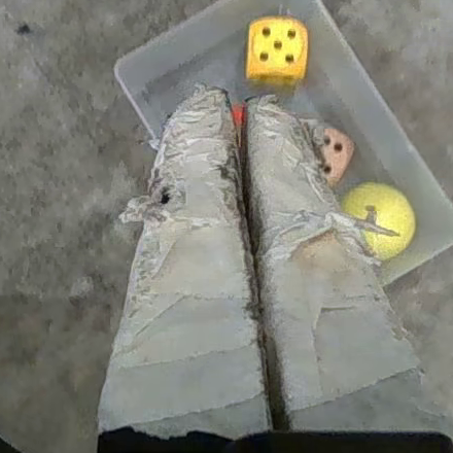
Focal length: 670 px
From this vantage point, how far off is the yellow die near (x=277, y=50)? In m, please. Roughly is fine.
Around 0.57 meters
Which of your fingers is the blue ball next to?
The ball isn't blue but yellow, and it's next to your right-hand finger in the view.
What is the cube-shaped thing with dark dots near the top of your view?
A yellow die
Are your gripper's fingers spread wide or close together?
Close together
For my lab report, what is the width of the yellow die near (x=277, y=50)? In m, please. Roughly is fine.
Around 0.05 meters
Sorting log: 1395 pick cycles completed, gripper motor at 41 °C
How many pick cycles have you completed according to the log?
1395 pick cycles
